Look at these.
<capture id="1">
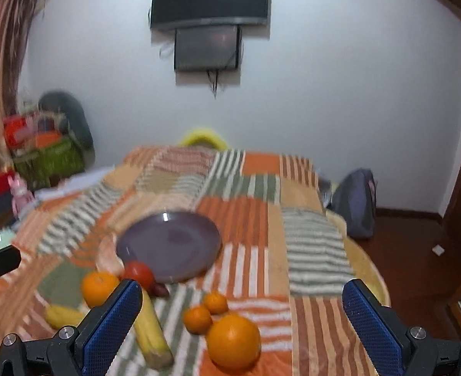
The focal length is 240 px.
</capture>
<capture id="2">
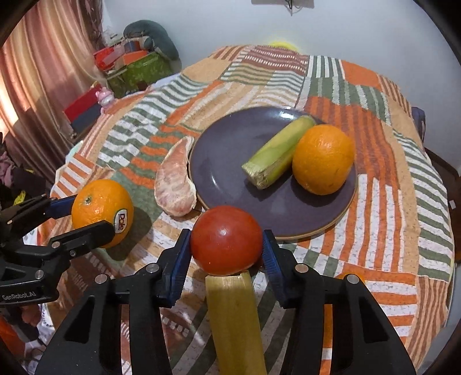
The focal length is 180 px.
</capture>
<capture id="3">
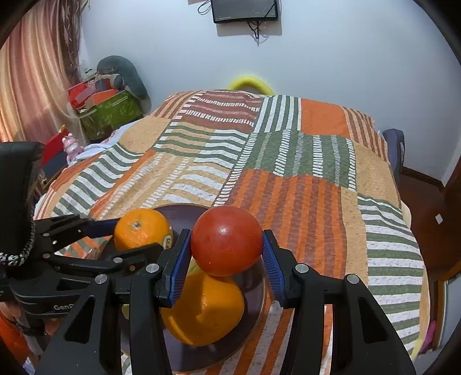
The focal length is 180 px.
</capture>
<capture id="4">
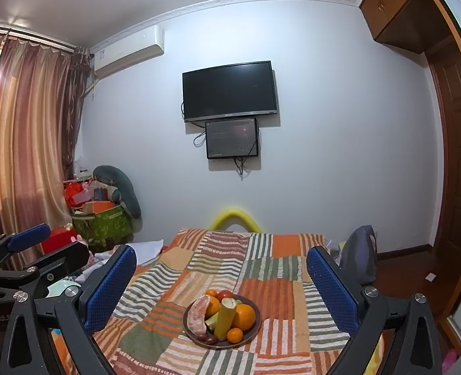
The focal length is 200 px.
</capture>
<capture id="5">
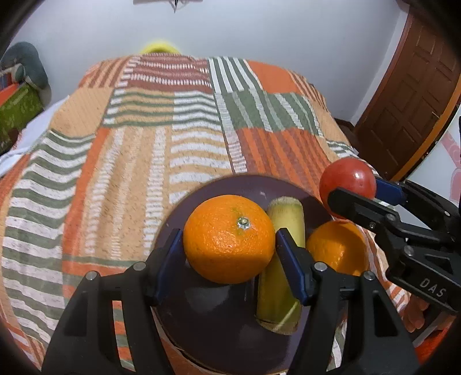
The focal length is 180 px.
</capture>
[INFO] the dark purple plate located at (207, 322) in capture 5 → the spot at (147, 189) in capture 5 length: 13.9 cm
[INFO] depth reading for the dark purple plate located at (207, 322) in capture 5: 10.6 cm
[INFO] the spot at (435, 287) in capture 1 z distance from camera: 92.5 cm
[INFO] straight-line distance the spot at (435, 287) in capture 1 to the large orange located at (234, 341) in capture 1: 146.1 cm
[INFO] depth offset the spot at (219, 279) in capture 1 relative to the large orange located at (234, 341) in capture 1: 14.4 cm
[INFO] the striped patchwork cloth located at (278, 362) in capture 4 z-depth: 29.4 cm
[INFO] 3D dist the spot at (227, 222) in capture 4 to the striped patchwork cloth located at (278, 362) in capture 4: 136.4 cm
